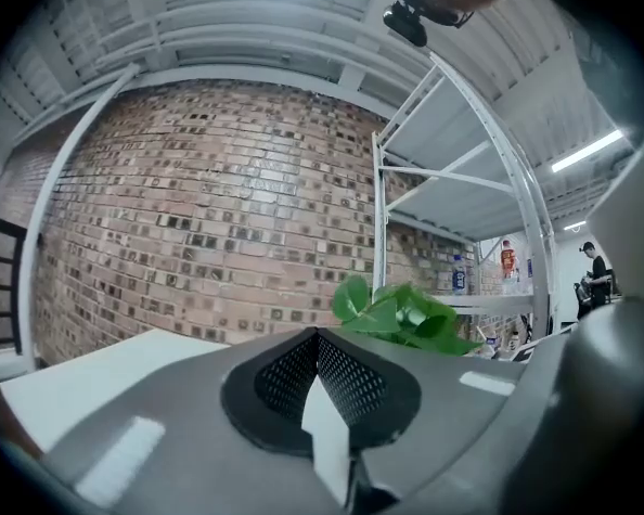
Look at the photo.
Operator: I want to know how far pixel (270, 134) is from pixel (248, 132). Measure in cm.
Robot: The distance is about 11.7 cm.
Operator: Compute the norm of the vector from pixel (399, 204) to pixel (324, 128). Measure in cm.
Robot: My estimate is 63.9 cm.
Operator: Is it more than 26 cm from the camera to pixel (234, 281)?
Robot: Yes
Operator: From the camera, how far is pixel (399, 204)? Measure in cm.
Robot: 69.5 cm from the camera.
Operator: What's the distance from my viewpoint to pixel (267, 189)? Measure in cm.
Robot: I'd estimate 67.0 cm.
